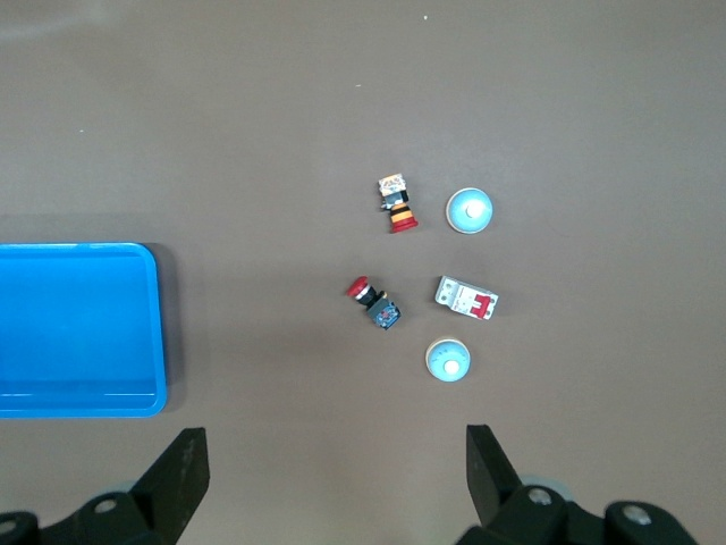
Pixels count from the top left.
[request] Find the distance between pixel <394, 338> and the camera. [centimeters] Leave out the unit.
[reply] 65.6
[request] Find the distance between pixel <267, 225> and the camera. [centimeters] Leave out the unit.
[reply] 63.9
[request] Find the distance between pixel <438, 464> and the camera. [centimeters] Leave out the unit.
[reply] 68.0
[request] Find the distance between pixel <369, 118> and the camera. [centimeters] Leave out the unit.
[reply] 61.5
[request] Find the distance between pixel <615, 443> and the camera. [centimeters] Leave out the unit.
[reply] 66.4
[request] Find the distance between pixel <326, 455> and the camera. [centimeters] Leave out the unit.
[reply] 68.5
